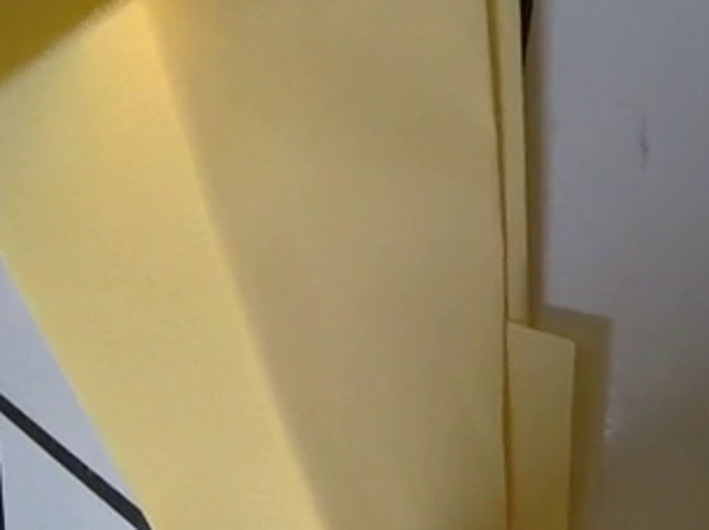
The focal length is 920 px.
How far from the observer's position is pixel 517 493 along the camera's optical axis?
80mm

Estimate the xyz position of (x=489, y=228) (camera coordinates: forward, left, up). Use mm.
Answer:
(76, -11, 3)

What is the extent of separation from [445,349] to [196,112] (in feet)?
0.125

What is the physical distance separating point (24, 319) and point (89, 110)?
0.047m

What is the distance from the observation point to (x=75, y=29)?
7.4 cm

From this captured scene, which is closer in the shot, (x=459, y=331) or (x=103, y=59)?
(x=459, y=331)

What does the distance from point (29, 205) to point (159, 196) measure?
3.3 centimetres

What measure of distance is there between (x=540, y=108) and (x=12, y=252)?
95mm

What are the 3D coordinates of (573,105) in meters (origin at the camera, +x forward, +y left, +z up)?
(0.069, -0.017, 0.012)

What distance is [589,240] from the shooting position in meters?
0.071

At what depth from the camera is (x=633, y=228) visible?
0.222 ft

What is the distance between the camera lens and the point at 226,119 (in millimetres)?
95

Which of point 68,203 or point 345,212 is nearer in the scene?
point 345,212

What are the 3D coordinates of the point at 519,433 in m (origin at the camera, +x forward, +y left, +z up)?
(0.078, -0.014, -0.015)

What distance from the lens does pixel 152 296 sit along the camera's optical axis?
0.372 ft

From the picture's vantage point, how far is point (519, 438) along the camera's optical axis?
0.258ft

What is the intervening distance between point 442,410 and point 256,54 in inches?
1.50

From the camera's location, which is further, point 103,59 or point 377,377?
point 103,59

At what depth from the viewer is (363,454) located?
92 millimetres

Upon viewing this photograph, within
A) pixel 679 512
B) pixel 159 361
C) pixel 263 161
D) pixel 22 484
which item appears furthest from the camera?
pixel 22 484

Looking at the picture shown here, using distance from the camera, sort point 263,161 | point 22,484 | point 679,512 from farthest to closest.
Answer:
1. point 22,484
2. point 263,161
3. point 679,512

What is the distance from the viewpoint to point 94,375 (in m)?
0.130
